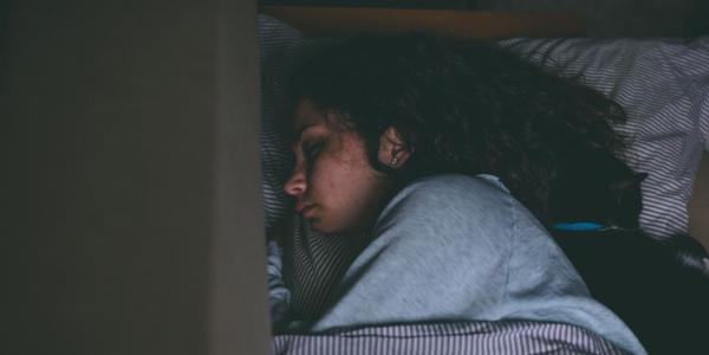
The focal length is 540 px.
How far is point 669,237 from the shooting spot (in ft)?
3.33

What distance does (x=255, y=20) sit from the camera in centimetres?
44

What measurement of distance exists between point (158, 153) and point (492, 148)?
2.54 feet

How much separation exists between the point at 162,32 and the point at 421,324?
16.8 inches

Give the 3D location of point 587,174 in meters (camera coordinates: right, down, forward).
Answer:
(0.38, 0.00, 0.88)

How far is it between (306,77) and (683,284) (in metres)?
0.71

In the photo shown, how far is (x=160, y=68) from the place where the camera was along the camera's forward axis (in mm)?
343

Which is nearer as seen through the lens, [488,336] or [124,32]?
[124,32]

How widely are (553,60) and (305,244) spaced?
74 cm

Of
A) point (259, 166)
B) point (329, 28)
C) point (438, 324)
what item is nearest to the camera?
point (259, 166)

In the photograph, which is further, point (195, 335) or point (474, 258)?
point (474, 258)

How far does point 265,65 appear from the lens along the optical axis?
1251 mm

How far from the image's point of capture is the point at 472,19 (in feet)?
4.93

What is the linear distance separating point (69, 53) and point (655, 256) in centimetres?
80

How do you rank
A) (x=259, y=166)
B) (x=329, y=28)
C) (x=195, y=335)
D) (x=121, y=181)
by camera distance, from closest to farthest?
1. (x=195, y=335)
2. (x=121, y=181)
3. (x=259, y=166)
4. (x=329, y=28)

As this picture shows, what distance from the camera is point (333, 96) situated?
98cm

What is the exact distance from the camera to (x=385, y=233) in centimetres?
68

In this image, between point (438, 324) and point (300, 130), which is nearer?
point (438, 324)

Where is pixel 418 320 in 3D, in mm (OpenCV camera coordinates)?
(76, 169, 637)

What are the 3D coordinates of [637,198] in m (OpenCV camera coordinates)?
(0.45, 0.03, 0.84)

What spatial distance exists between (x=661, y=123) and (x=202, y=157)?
1.11 m

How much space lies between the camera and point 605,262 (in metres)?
0.79

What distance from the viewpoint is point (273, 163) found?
113 cm
